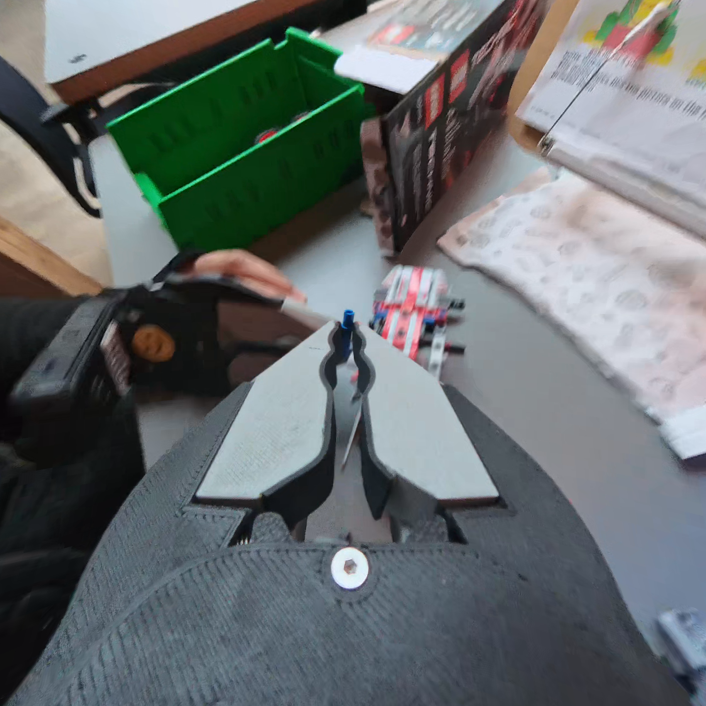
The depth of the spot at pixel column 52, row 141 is 91.5 cm.
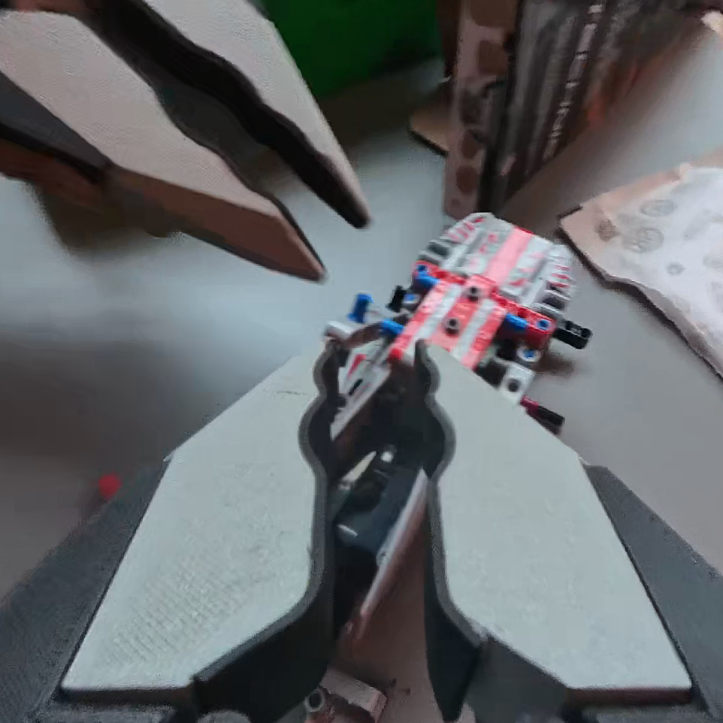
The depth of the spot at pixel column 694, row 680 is 6.1 cm.
